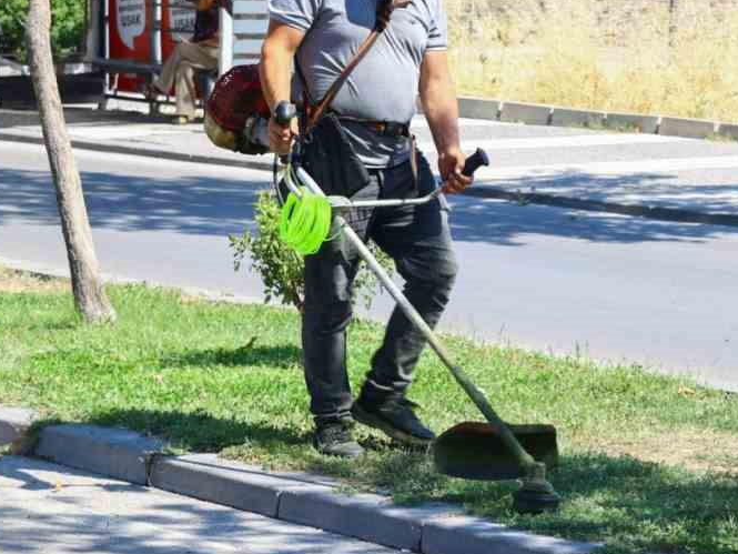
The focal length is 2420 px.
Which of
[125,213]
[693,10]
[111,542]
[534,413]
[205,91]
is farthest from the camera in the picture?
[693,10]

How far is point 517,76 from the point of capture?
2622 cm

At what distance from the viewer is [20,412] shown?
29.7ft

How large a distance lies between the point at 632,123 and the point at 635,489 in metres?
15.8

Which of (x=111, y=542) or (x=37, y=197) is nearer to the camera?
(x=111, y=542)

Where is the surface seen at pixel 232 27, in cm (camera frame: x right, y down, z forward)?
(-129, -237, 2308)

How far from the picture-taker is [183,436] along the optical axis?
8.56m

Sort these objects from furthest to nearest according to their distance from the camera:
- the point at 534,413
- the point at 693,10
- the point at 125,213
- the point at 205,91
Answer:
the point at 693,10, the point at 205,91, the point at 125,213, the point at 534,413

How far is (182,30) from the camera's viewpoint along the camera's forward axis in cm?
2425

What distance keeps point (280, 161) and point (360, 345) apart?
2.02 metres

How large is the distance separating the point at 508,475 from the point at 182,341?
9.83 ft

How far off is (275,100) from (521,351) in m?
2.79

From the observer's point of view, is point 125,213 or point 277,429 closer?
point 277,429

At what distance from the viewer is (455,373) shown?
7927mm

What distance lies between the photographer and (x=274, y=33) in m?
8.07

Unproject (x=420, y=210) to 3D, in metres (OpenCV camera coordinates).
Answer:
(0.18, -0.23, 8.31)

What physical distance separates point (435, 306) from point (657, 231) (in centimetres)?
825

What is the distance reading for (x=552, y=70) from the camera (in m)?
25.6

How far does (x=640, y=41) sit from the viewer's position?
88.5ft

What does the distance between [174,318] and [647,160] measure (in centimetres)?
1007

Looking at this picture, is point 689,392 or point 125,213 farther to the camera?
point 125,213

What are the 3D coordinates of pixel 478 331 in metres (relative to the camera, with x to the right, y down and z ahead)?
(0.53, 0.26, 11.59)

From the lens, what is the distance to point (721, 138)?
22.4 metres
